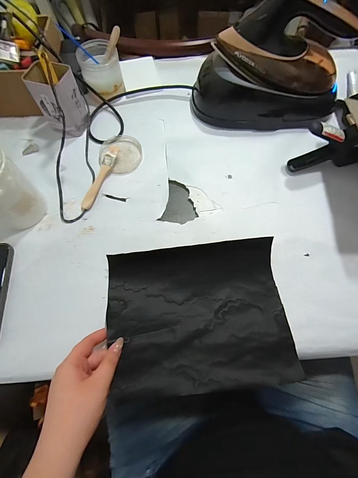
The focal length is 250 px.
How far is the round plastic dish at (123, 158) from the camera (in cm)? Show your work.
Edge pixels: (98, 155), (142, 155)
True size parallel to the image plane ≈ 9.0 cm
Apparent size = 142 - 98 = 44 px
Depth = focal length * true size / apparent size = 250 * 9.0 / 44 = 51.1 cm
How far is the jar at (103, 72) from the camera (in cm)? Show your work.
Edge pixels: (91, 40), (108, 99)
True size parallel to the image plane ≈ 13.4 cm
Apparent size = sqrt((108 - 91)^2 + (99 - 40)^2) = 61 px
Depth = focal length * true size / apparent size = 250 * 13.4 / 61 = 54.9 cm
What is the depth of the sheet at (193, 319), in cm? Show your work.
Edge pixels: (105, 324), (288, 324)
True size parallel to the image plane ≈ 28.0 cm
Apparent size = 288 - 105 = 183 px
Depth = focal length * true size / apparent size = 250 * 28.0 / 183 = 38.3 cm
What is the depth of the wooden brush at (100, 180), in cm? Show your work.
Edge pixels: (114, 149), (84, 212)
True size parallel to the image plane ≈ 13.2 cm
Apparent size = sqrt((114 - 84)^2 + (212 - 149)^2) = 70 px
Depth = focal length * true size / apparent size = 250 * 13.2 / 70 = 47.1 cm
